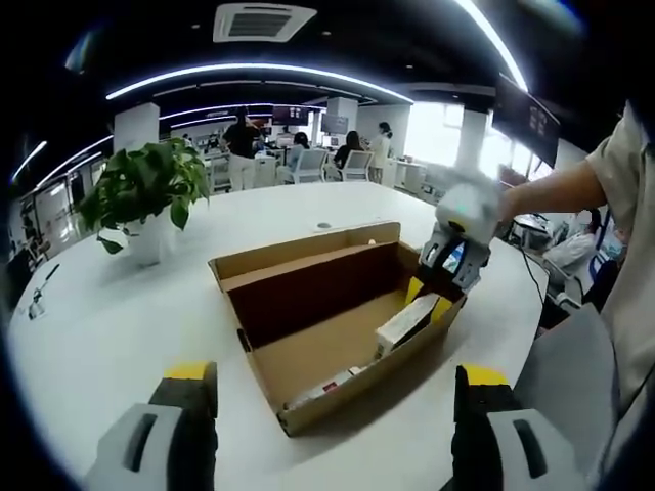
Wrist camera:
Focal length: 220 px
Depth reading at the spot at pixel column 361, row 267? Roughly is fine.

About 34 cm.

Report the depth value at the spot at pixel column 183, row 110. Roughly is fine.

About 348 cm.

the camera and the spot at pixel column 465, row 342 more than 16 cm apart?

Yes.

